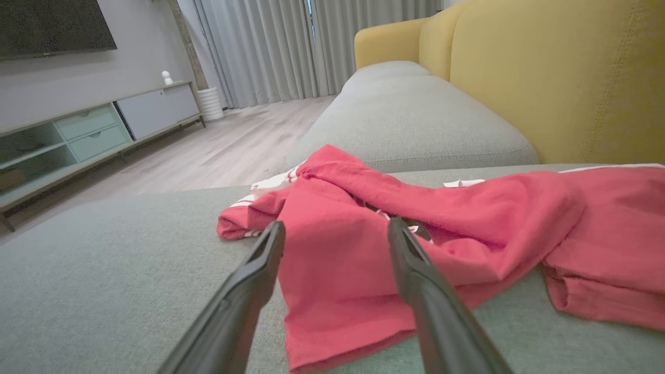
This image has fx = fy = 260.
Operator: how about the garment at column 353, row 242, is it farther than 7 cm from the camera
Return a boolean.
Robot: true
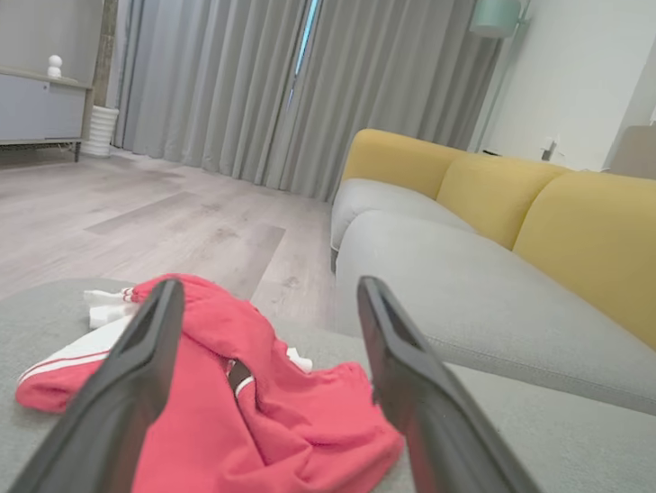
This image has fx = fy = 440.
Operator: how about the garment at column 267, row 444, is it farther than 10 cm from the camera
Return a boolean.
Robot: true
